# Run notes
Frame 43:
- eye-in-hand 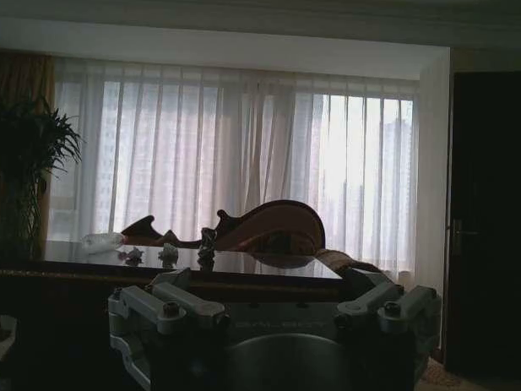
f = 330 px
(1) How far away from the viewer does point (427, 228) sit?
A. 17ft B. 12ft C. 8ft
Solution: C
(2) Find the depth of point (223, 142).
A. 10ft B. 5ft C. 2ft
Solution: A
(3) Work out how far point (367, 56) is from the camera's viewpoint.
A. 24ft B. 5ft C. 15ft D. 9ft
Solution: D
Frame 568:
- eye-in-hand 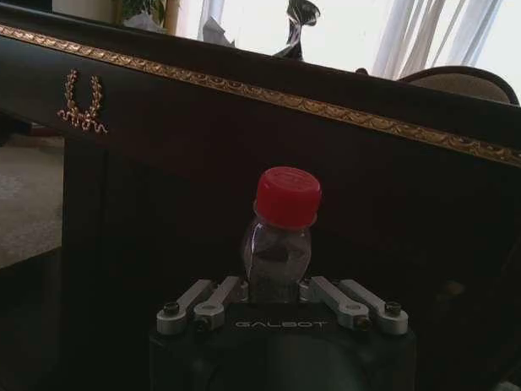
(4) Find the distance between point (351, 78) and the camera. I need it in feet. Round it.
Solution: 1ft.
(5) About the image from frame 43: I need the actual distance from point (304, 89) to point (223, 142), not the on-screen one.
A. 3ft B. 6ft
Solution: A
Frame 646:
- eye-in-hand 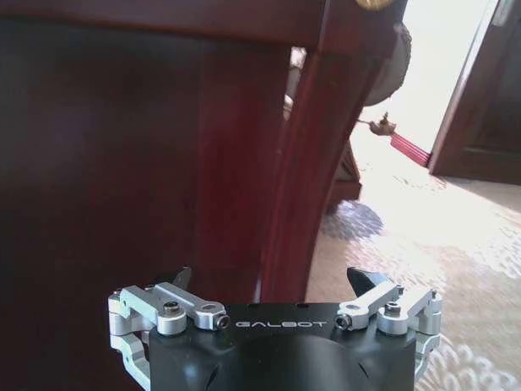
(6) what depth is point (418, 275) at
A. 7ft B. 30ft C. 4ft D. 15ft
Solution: C
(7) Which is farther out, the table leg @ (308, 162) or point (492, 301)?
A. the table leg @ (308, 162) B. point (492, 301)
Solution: B
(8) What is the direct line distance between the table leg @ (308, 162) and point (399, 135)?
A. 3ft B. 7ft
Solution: B
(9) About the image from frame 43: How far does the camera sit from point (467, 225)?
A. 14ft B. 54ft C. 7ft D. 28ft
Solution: C
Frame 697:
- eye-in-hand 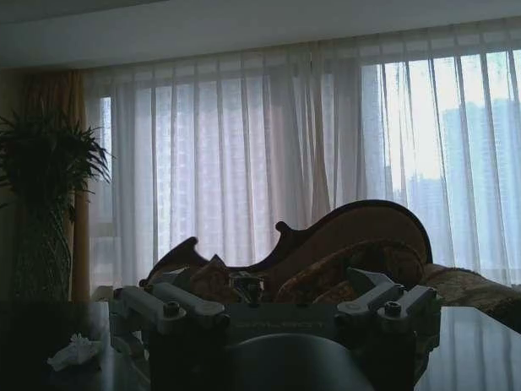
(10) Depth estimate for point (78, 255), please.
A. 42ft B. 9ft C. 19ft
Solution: B
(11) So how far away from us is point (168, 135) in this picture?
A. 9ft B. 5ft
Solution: A
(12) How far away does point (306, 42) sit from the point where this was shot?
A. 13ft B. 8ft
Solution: B
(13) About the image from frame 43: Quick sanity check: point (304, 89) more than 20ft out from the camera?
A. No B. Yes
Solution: A
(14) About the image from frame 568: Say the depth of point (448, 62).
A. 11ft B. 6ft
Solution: B
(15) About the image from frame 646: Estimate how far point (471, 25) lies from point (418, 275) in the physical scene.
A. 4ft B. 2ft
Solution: A
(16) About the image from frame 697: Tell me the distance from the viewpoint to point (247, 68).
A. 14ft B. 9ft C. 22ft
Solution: B
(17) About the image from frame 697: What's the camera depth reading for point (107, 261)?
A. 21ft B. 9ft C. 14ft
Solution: B
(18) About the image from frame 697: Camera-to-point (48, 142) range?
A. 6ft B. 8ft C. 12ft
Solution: A
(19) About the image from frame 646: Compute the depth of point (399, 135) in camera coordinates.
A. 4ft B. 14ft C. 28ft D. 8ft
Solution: D
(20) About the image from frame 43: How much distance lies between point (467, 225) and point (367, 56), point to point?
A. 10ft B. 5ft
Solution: B
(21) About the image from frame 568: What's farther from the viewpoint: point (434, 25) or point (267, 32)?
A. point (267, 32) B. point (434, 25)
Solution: A
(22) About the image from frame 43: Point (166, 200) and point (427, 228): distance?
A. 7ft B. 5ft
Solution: A
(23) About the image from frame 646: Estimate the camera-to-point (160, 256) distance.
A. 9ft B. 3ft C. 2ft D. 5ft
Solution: B
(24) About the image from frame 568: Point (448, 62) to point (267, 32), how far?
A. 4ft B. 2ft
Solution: A
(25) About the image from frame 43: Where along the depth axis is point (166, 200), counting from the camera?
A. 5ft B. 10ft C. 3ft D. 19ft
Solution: B
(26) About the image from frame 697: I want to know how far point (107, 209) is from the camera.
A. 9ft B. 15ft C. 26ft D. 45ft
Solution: A
